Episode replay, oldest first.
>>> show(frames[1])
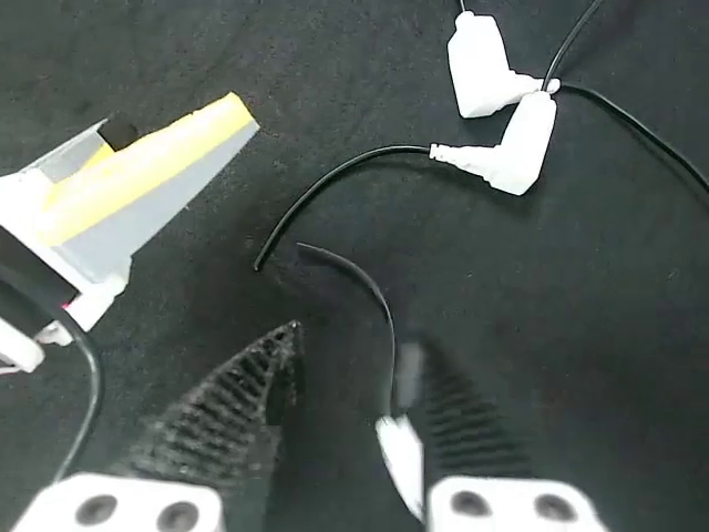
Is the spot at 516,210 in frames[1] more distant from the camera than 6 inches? yes
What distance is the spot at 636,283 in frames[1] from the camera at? 11.0 inches
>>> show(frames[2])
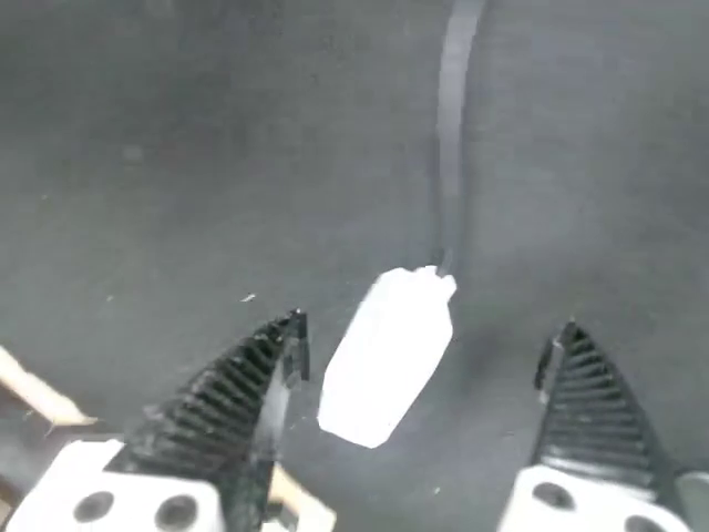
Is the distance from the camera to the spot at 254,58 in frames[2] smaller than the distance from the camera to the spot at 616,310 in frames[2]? yes
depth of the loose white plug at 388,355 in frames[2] 5.8 inches
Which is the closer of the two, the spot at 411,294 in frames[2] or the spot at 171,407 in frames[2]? the spot at 171,407 in frames[2]
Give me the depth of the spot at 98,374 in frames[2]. 6.8 inches
